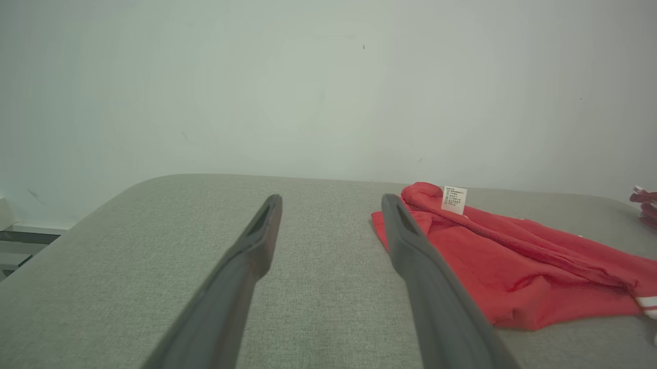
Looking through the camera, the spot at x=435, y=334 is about 60 mm away.
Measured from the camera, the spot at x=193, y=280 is 241 mm away.
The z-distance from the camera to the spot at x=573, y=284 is 249 mm.
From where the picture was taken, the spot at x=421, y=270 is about 73 mm away.
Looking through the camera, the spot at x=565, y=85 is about 594 mm away.
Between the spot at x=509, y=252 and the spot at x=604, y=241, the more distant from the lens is the spot at x=604, y=241.
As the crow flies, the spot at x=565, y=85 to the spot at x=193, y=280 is 878 mm.
